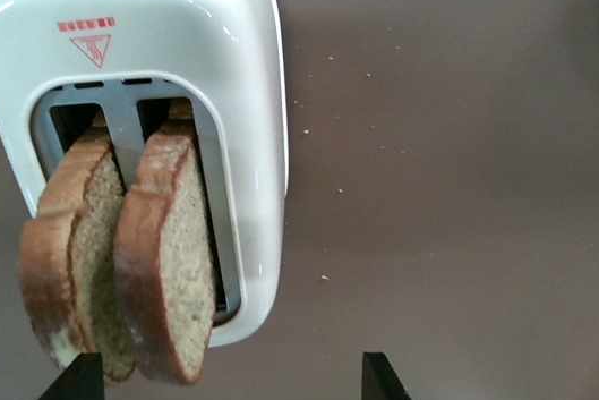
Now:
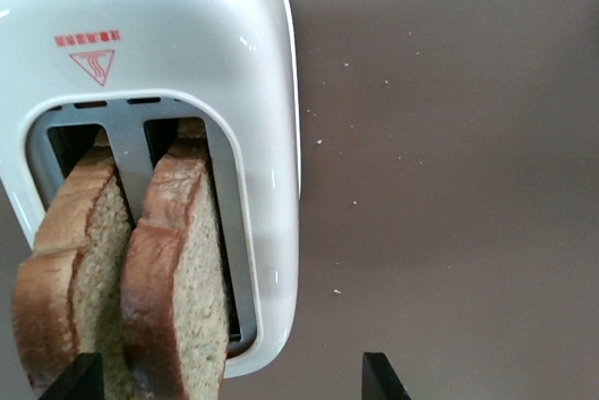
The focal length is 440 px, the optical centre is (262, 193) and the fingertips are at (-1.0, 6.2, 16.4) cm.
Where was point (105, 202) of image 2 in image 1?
[102, 174]
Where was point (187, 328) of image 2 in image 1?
[172, 282]
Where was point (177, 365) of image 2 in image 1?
[163, 311]
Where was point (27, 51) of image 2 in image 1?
[32, 36]
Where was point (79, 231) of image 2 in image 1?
[78, 196]
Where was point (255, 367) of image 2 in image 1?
[239, 336]
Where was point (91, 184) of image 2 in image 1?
[88, 157]
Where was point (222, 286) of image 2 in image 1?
[208, 256]
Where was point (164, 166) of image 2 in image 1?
[155, 140]
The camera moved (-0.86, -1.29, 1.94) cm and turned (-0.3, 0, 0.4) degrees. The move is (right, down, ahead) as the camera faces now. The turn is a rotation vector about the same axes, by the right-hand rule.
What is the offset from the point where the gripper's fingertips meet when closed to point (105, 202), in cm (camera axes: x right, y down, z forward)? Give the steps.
Match in image 1: (102, 174)
Lens distortion: small
With the camera's turn undone = (102, 174) rotated by (0.3, 0, -0.4) degrees = (102, 173)
Shift in y = 173 - 202 = -29 px
Pixels from centre = 173 - 193 = -20 px
Depth = (focal length * move down - pixels from centre * move ahead) / shift = (440 * (-1.29) - (-20) * 1.94) / (-29) = (-567.6 - (-38.8)) / (-29) = -528.8 / (-29) = 18.2 cm
Right of the camera = (x - centre x) * depth / focal length = (105 - 262) * 18.2 / 440 = -6.5 cm
Down from the camera = (y - centre y) * depth / focal length = (202 - 193) * 18.2 / 440 = 0.4 cm
From the fingertips = (right, down, depth) - fingertips = (-6.5, 0.4, 18.2) - (-1.0, 6.2, 16.4) = (-5.5, -5.8, 1.8) cm
Between the fingers? no
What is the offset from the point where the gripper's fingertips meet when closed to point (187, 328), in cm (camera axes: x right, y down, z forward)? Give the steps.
Match in image 1: (172, 282)
Lens distortion: small
With the camera's turn undone = (172, 282) rotated by (0.3, 0, -0.4) degrees = (173, 280)
Shift in y = 280 - 328 = -48 px
Pixels from centre = 280 - 193 = 87 px
Depth = (focal length * move down - pixels from centre * move ahead) / shift = (440 * (-1.29) - 87 * 1.94) / (-48) = (-567.6 - 168.78) / (-48) = -736.38 / (-48) = 15.3 cm
Right of the camera = (x - centre x) * depth / focal length = (187 - 262) * 15.3 / 440 = -2.6 cm
Down from the camera = (y - centre y) * depth / focal length = (328 - 193) * 15.3 / 440 = 4.7 cm
From the fingertips = (right, down, depth) - fingertips = (-2.6, 4.7, 15.3) - (-1.0, 6.2, 16.4) = (-1.6, -1.5, -1.1) cm
Between the fingers? maybe
